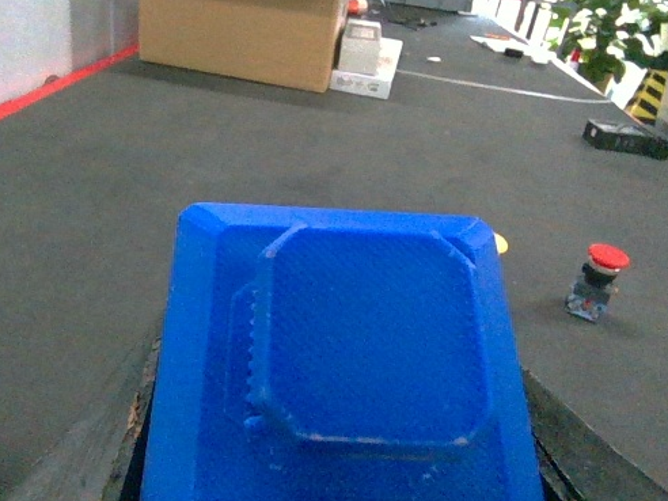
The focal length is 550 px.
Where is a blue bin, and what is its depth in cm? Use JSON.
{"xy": [340, 379], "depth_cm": 6.4}
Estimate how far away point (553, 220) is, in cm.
82.1
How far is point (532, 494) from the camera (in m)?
0.06
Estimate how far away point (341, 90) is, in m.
1.31
